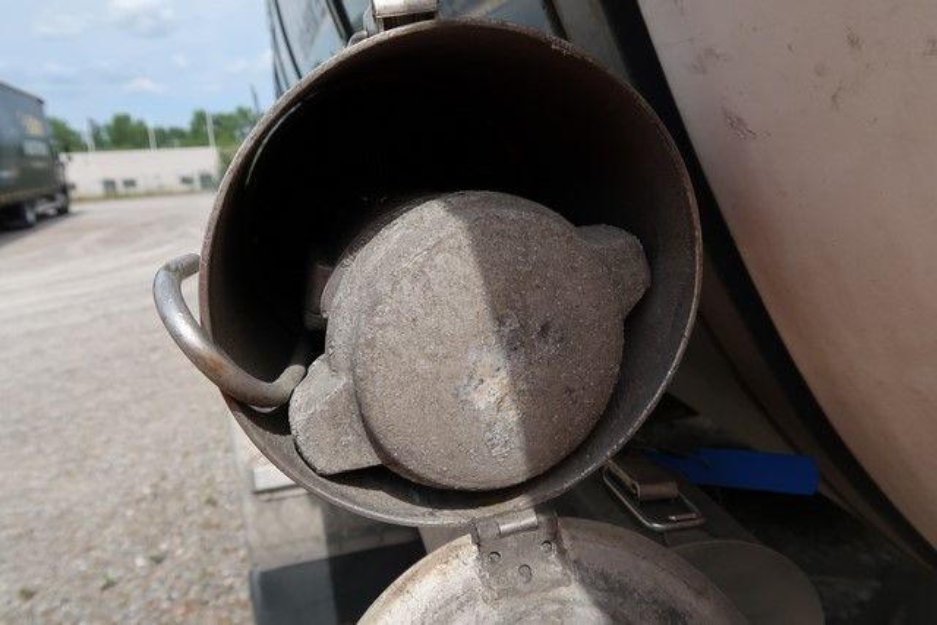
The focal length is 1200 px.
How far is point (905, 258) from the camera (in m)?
0.504
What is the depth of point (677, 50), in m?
0.572
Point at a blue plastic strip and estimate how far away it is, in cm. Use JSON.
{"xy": [745, 470], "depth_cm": 72.3}
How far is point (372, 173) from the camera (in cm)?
71.5
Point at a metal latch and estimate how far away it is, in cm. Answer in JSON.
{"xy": [650, 493], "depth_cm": 63.1}
